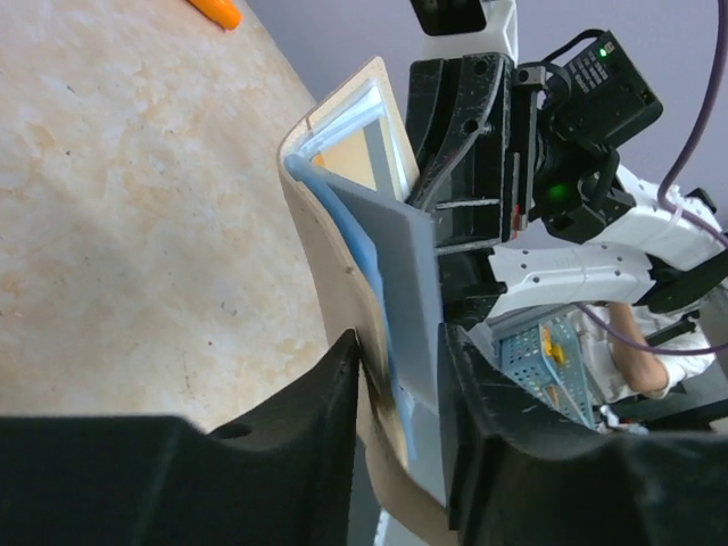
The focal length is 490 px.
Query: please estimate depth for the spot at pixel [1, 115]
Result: 12.9 in.
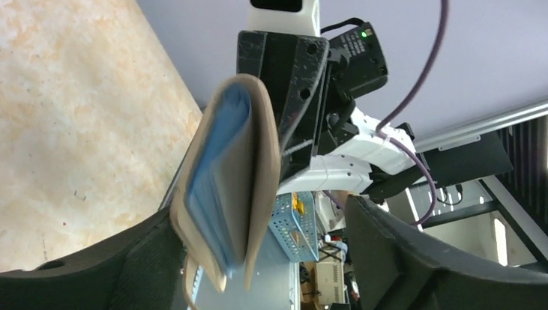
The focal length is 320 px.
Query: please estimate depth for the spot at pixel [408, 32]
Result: 26.8 in.
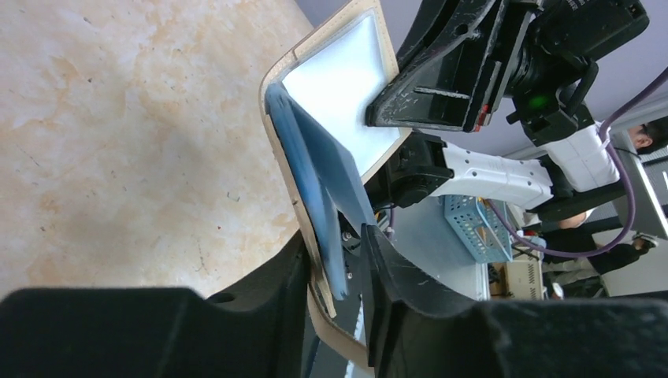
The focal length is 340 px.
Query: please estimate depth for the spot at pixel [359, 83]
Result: 7.4 in.
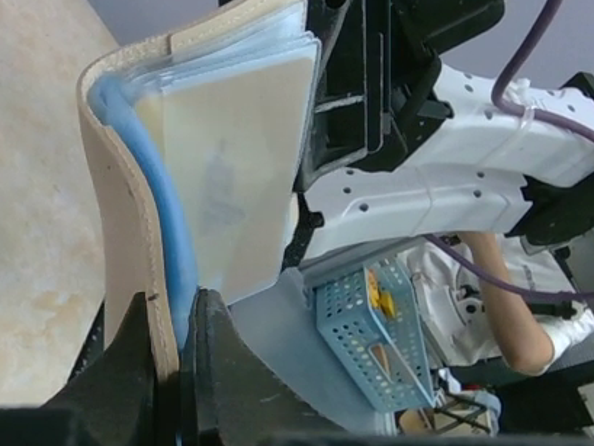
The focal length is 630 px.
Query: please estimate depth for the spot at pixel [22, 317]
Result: 15.4 in.
